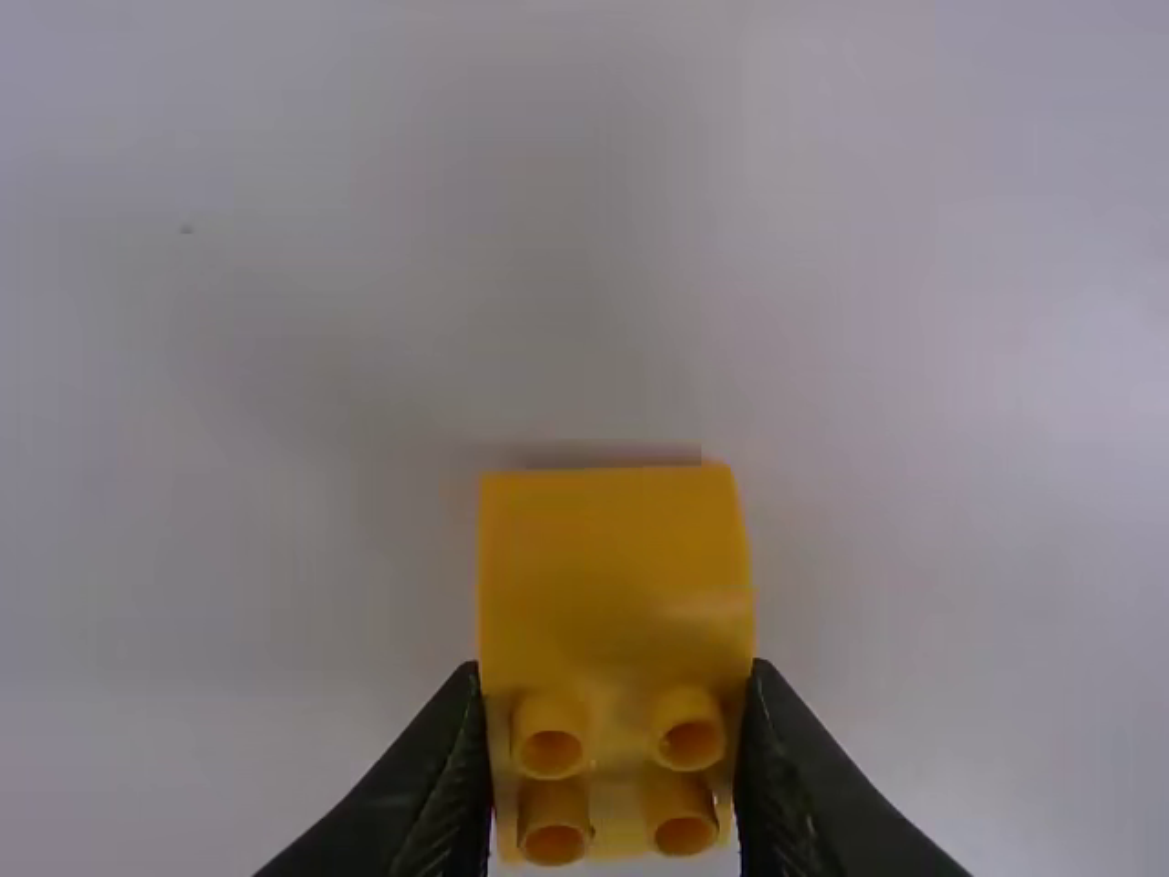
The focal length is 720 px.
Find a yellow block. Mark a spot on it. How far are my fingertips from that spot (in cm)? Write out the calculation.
Where the fingertips would meet: pixel (603, 704), depth ≈ 9.5 cm
Yellow block: pixel (614, 576), depth ≈ 8.2 cm
Forward = object depth - fingertip depth = 8.2 - 9.5 = -1.3 cm
Right of the fingertips ≈ 0.1 cm
Down from the fingertips ≈ -1.9 cm
Distance = √(forward² + right² + down²) = √((-1.3)² + 0.1² + (-1.9)²) = 2.3 cm
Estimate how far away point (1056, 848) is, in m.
0.13
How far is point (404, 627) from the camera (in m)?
0.11
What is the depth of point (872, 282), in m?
0.09
